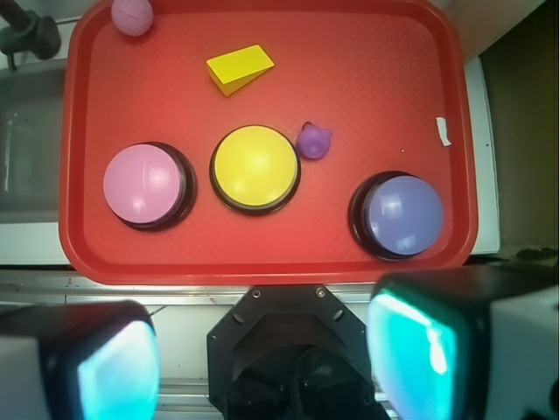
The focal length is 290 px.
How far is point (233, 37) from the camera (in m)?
0.291
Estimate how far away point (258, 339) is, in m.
0.226
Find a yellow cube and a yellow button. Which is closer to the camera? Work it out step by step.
Yellow cube: at (239, 67), depth ≈ 27.5 cm
Yellow button: at (255, 166), depth ≈ 24.9 cm
Compare the depths: 24.9 < 27.5
Closer: yellow button
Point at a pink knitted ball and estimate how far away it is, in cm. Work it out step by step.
Position in the image: (131, 15)
Edges: (112, 18), (153, 18)
Apparent span = 153 - 112 = 41 px
Actual span ≈ 3.9 cm
Distance = focal length × actual span / apparent span = 290 × 3.9 / 41 = 27.6 cm
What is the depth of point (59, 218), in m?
0.270
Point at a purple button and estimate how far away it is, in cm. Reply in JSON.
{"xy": [402, 213], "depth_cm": 25.0}
